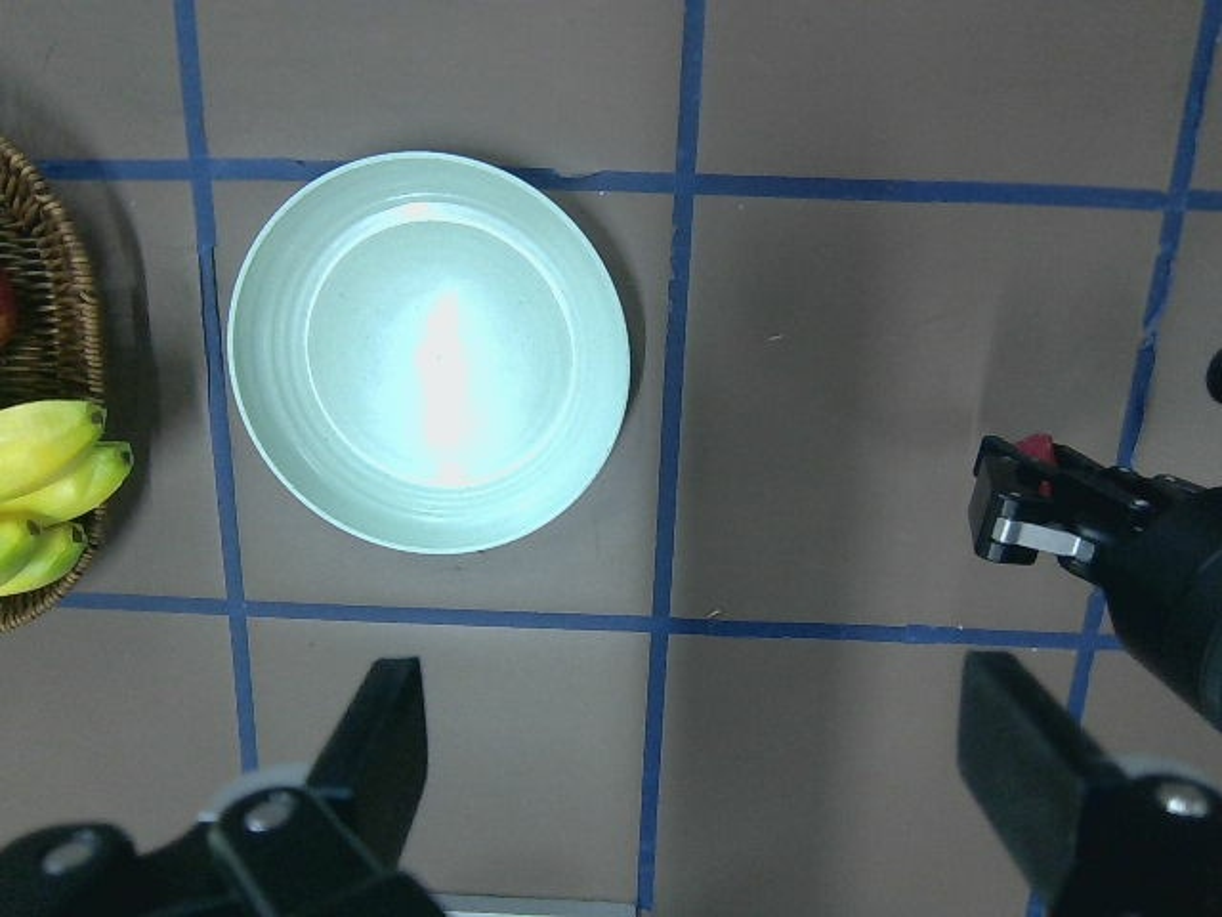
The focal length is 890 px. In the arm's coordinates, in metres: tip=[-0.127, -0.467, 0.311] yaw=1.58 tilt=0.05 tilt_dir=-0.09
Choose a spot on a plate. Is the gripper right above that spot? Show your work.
Plate: at (430, 339)
Where the gripper would land: (664, 378)
Gap right in the picture ≈ -0.118 m
Gap up in the picture ≈ 0.023 m
Picture right, in the arm's axes = (cos(yaw), sin(yaw)) = (cos(1.58), sin(1.58)) = (-0.009, 1.000)
Picture up, in the arm's axes = (-sin(yaw), cos(yaw)) = (-1.000, -0.009)
Move = gap right · picture right + gap up · picture up = -0.118 · (-0.009, 1.000) + 0.023 · (-1.000, -0.009) = (-0.022, -0.118) m
Goal = tip + move = (-0.127, -0.467) + (-0.022, -0.118) = (-0.149, -0.585) m
Length of the move = √((-0.022)² + (-0.118)²) = 0.120 m
Lined up (within 0.02 m)? 0.120 ≥ 0.02, so no
